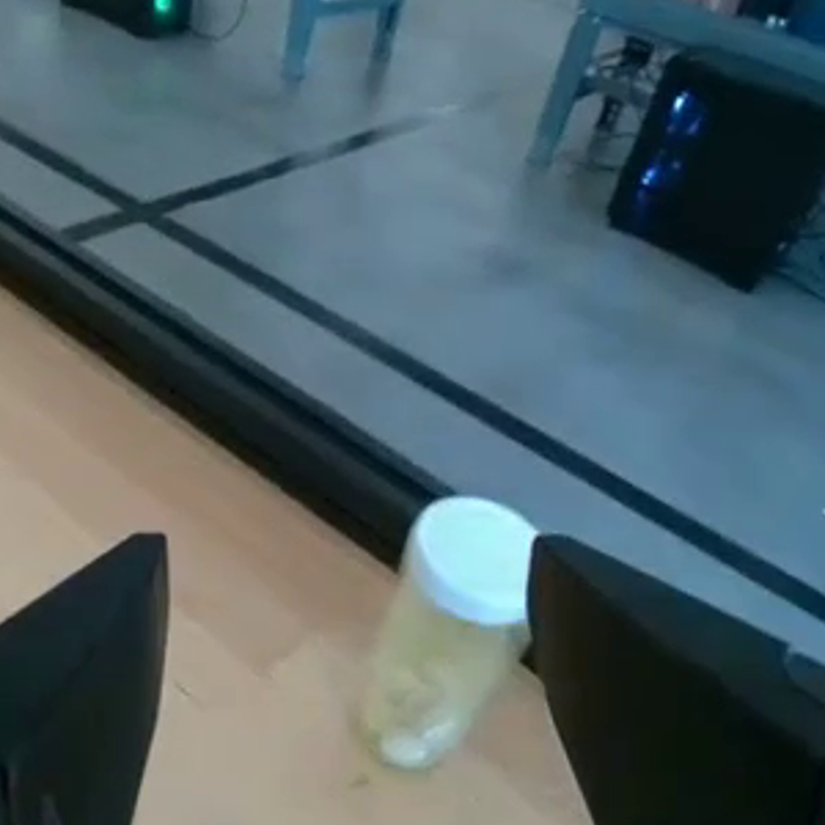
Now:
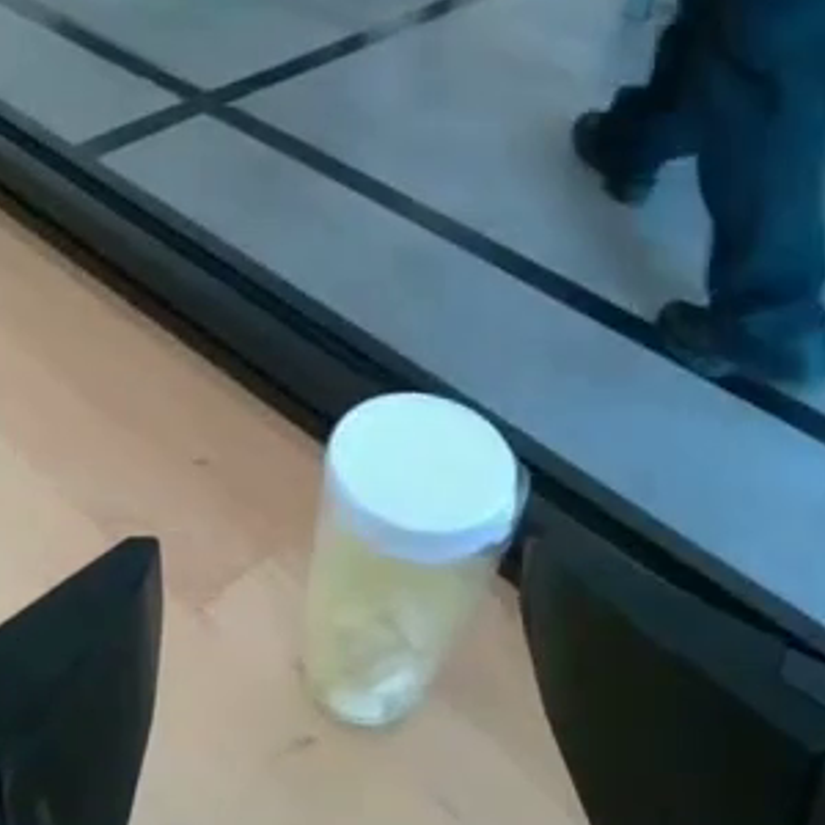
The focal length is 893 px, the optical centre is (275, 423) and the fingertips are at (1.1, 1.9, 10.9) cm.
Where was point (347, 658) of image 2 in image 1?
[397, 711]
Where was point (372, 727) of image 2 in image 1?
[417, 769]
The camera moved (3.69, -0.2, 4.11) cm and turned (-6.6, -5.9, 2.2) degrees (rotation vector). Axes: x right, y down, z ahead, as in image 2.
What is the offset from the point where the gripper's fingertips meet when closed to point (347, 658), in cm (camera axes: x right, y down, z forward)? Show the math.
Same point in image 1: (397, 711)
Lens distortion: small
With the camera's turn undone = (397, 711) rotated by (6.6, 5.9, -2.2) degrees = (496, 599)
Disparity in x = 496 - 347 = 149 px
Pixels from centre = 496 - 275 = 221 px
Depth = (focal length * move right - pixels from centre * move ahead) / disparity = (893 * 3.69 - 221 * 4.11) / 149 = (3295.17 - 908.31) / 149 = 2386.86 / 149 = 16.0 cm
Right of the camera = (x - centre x) * depth / focal length = (347 - 275) * 16.0 / 893 = 1.3 cm
Down from the camera = (y - centre y) * depth / focal length = (658 - 423) * 16.0 / 893 = 4.2 cm
From the fingertips = (right, down, depth) - fingertips = (1.3, 4.2, 16.0) - (1.1, 1.9, 10.9) = (0.2, 2.3, 5.1) cm
Between the fingers? no
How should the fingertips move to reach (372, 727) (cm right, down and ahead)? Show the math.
Same point in image 1: (417, 769)
Lens distortion: small
With the camera's turn undone = (417, 769) rotated by (6.6, 5.9, -2.2) degrees = (517, 654)
Disparity in x = 517 - 372 = 145 px
Pixels from centre = 517 - 275 = 242 px
Depth = (focal length * move right - pixels from centre * move ahead) / disparity = (893 * 3.69 - 242 * 4.11) / 145 = (3295.17 - 994.62) / 145 = 2300.55 / 145 = 15.9 cm
Right of the camera = (x - centre x) * depth / focal length = (372 - 275) * 15.9 / 893 = 1.7 cm
Down from the camera = (y - centre y) * depth / focal length = (727 - 423) * 15.9 / 893 = 5.4 cm
From the fingertips = (right, down, depth) - fingertips = (1.7, 5.4, 15.9) - (1.1, 1.9, 10.9) = (0.6, 3.5, 5.0) cm
Between the fingers? no
